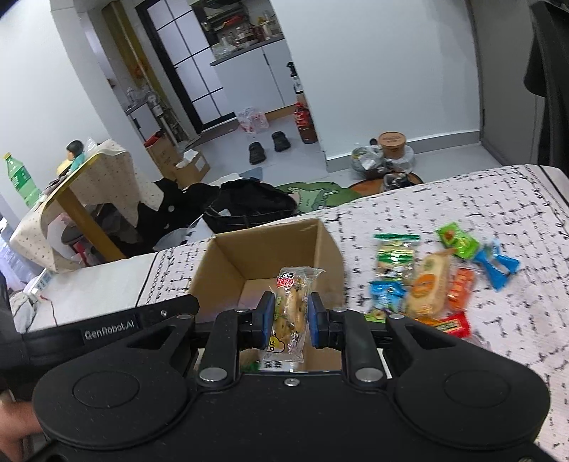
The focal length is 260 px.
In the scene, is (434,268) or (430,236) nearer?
(434,268)

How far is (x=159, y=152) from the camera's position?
5.590 ft

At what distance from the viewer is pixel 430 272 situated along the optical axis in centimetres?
26.5

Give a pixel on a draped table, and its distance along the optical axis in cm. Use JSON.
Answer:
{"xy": [89, 177], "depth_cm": 97.3}

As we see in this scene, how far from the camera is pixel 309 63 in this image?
3.411ft

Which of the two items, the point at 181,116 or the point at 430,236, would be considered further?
the point at 181,116

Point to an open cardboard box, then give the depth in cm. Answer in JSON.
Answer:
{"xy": [228, 263], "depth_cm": 37.1}

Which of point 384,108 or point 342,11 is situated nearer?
point 342,11

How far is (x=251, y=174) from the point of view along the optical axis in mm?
1683

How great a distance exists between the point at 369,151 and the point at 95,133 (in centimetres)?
159.9

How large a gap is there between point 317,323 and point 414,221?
0.33 metres

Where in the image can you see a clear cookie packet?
(290,306)

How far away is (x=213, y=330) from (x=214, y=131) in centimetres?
311.4

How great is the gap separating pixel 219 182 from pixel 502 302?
174.7cm

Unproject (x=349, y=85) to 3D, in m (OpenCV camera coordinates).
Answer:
(0.269, -0.709, 1.100)

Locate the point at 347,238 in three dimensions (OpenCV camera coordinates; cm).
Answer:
(8.3, 0.7, 39.3)

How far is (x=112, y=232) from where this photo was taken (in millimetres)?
1336

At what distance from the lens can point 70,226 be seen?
47.69 inches

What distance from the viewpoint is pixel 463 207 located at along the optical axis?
0.33 metres

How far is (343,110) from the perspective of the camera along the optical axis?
120.1 cm
